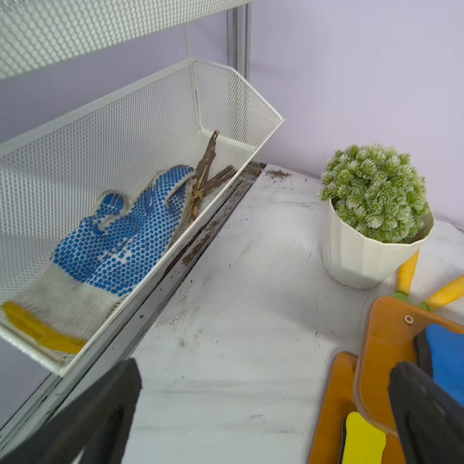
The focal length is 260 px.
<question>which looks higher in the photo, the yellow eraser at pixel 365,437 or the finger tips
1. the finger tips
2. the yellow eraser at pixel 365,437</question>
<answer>1</answer>
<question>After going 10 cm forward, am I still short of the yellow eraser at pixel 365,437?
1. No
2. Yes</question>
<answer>1</answer>
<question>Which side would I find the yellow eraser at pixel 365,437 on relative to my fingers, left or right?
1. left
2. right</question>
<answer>2</answer>
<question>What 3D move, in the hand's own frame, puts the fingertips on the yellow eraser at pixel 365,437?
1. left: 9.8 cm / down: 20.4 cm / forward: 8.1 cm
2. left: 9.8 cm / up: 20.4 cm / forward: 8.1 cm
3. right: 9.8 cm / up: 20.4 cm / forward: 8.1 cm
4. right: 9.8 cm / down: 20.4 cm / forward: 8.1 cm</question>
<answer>4</answer>
